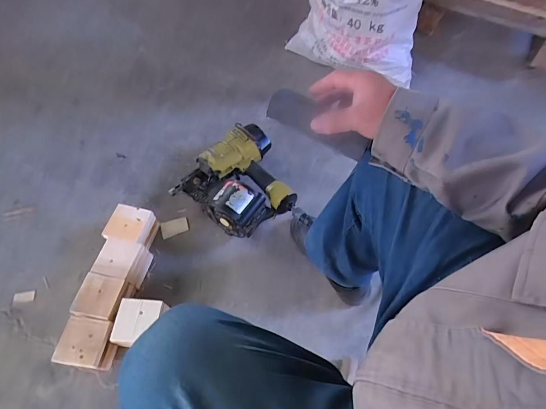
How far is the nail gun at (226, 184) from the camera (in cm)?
93.2
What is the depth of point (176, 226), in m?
0.94
